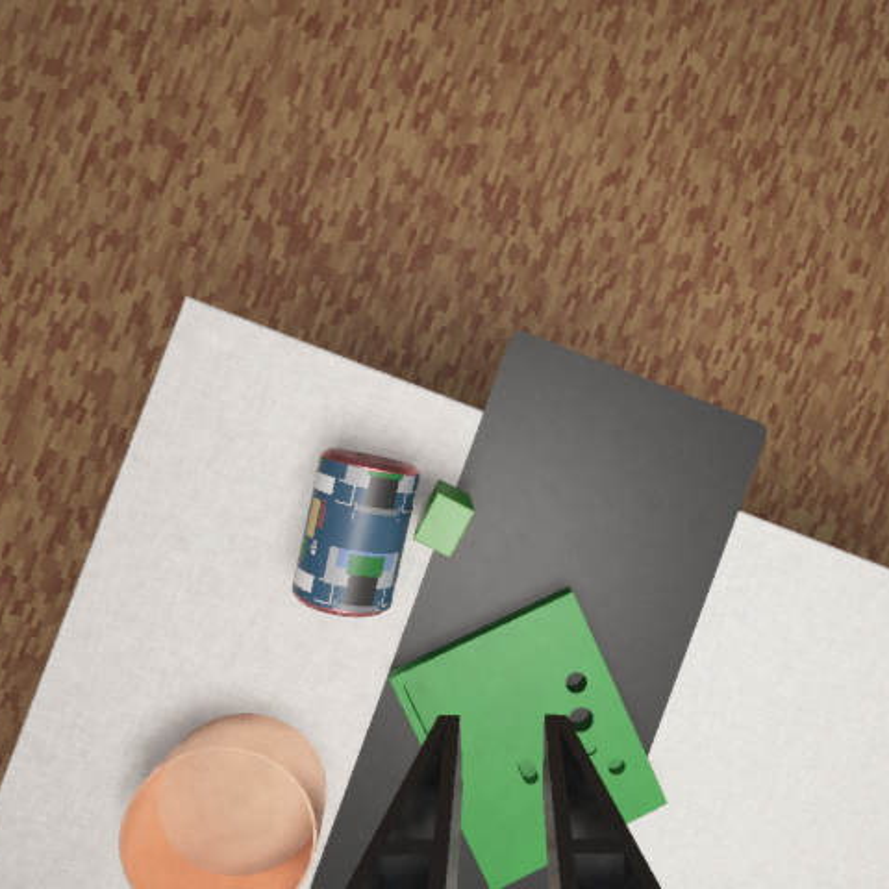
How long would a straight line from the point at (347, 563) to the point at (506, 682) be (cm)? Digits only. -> 16.9
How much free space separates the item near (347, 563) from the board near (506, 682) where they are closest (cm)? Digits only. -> 5.7
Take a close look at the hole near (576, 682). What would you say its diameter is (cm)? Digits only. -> 1.8
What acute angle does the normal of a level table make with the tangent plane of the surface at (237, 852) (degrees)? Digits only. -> 90
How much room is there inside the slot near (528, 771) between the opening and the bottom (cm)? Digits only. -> 1.2
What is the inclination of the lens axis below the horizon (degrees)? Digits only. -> 87
